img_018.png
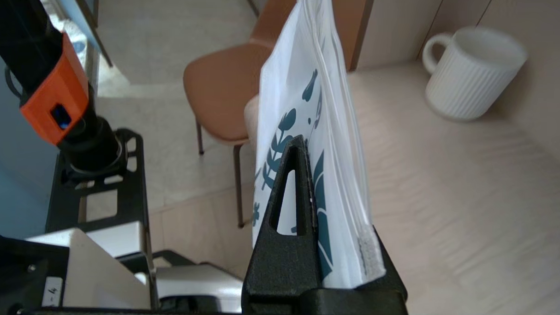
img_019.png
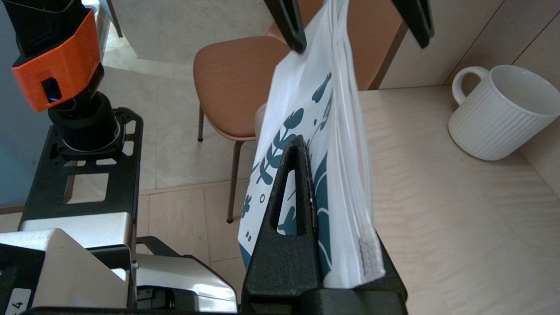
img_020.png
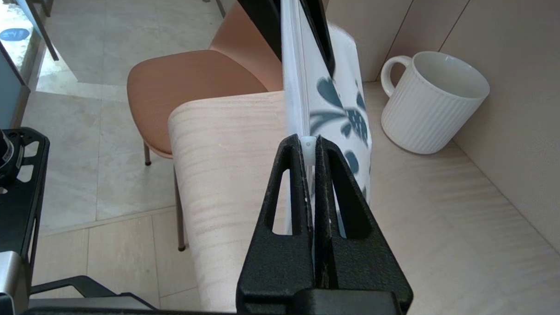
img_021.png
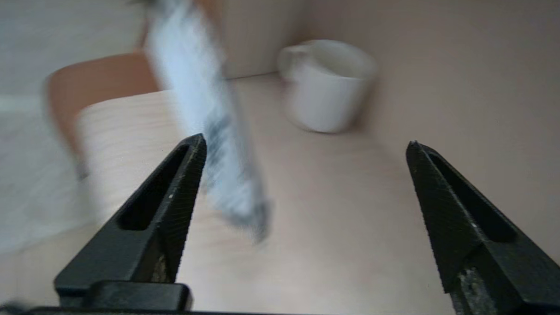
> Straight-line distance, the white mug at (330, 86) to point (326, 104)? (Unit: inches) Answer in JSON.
{"value_in": 1.0}
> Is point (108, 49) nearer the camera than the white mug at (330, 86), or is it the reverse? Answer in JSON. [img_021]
{"value": "white mug at (330, 86)"}
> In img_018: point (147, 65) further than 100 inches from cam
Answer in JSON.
{"value": false}
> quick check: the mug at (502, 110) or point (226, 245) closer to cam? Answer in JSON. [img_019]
{"value": "mug at (502, 110)"}
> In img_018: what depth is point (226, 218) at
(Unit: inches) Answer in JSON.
{"value_in": 45.3}
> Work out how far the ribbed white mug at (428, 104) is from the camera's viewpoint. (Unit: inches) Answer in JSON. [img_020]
{"value_in": 12.5}
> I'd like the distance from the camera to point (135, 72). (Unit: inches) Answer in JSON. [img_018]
{"value_in": 68.1}
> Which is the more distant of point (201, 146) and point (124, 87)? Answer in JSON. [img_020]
{"value": "point (124, 87)"}
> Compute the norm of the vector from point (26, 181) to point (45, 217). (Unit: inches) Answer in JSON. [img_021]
{"value_in": 7.7}
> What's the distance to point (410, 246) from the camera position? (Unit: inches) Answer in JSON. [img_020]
{"value_in": 11.2}
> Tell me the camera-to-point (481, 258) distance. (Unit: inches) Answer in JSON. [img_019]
{"value_in": 12.3}
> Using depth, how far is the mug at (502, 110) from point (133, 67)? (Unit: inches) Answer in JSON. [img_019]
{"value_in": 65.4}
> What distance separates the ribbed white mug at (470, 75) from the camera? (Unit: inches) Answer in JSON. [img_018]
{"value_in": 14.3}
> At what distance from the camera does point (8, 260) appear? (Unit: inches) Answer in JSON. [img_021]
{"value_in": 36.3}
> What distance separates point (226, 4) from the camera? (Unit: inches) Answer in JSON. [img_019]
{"value_in": 79.2}
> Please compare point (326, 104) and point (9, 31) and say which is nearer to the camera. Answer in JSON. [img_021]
{"value": "point (326, 104)"}
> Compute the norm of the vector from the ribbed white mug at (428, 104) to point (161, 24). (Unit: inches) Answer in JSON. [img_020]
{"value_in": 81.5}
